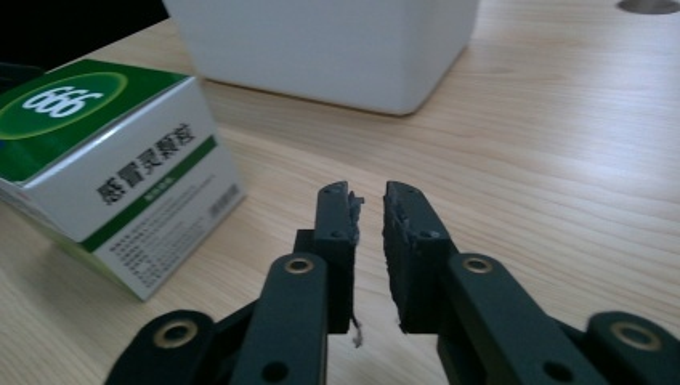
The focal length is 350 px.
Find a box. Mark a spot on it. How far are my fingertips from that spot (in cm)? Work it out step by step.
Where the fingertips would meet: at (366, 212), depth ≈ 11.2 cm
Box: at (119, 172), depth ≈ 12.7 cm
Forward = object depth - fingertip depth = 12.7 - 11.2 = 1.5 cm
Right of the fingertips ≈ -8.9 cm
Down from the fingertips ≈ -1.4 cm
Distance = sqrt(forward^2 + right^2 + down^2) = sqrt(1.5^2 + (-8.9)^2 + (-1.4)^2) = 9.1 cm
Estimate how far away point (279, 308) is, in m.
0.059
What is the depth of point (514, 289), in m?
0.063
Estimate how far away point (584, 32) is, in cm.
29.6
